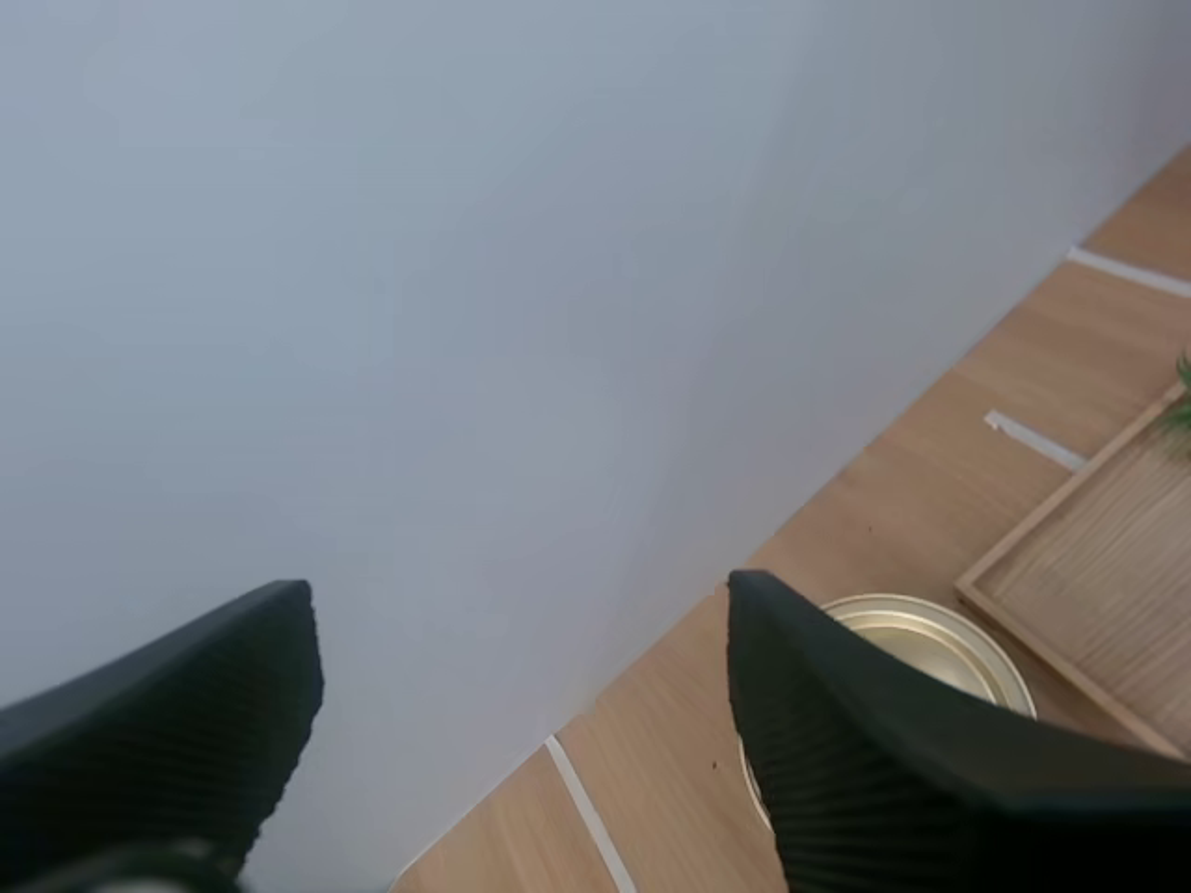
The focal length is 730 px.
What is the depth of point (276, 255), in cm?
33.0
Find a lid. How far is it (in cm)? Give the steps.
Pixel: (922, 633)
Endpoints: (850, 597), (1026, 685)
Apparent size = √((1026 − 850)² + (685 − 597)²) = 197 px
True size ≈ 11.0 cm
Depth = focal length × true size ÷ apparent size = 730 × 11.0 ÷ 197 = 40.8 cm
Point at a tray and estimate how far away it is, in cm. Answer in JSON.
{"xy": [1097, 577], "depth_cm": 46.2}
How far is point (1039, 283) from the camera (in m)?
0.611
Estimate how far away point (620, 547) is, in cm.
53.7
